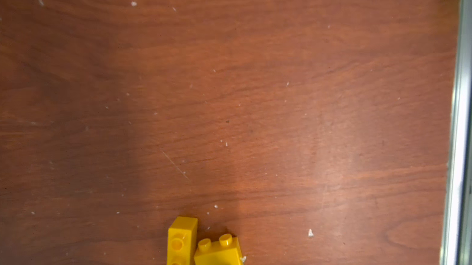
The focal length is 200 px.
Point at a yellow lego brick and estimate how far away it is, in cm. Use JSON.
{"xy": [182, 234], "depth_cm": 14.1}
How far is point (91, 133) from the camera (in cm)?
14.8
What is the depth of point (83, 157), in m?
0.151
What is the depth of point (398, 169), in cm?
15.5
